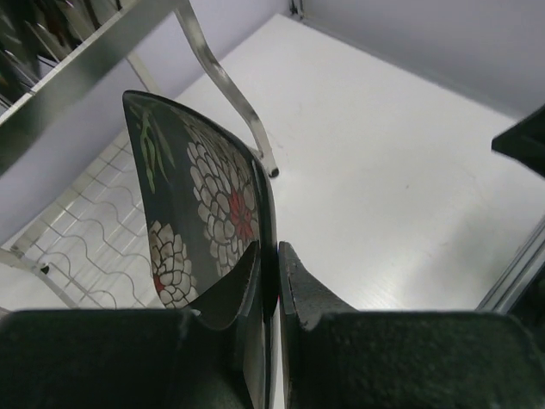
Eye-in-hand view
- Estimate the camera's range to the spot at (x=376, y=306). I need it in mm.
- 488 mm
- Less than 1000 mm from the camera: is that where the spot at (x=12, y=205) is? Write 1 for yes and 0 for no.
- 1
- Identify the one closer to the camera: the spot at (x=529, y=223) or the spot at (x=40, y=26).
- The spot at (x=40, y=26)
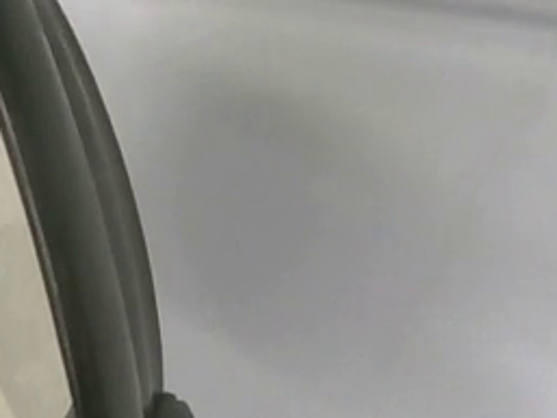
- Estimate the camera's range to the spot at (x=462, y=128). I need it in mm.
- 409 mm
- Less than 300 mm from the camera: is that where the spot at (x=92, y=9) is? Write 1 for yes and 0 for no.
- 0
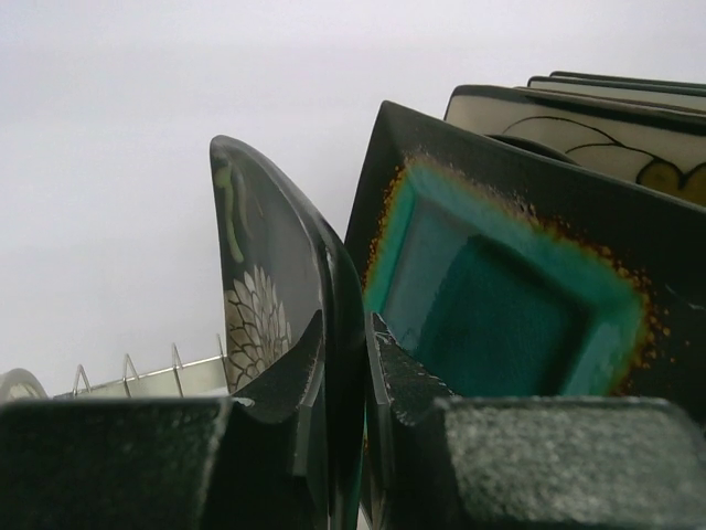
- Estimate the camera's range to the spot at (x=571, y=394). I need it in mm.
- 142 mm
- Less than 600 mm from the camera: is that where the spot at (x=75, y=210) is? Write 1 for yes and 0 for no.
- 1
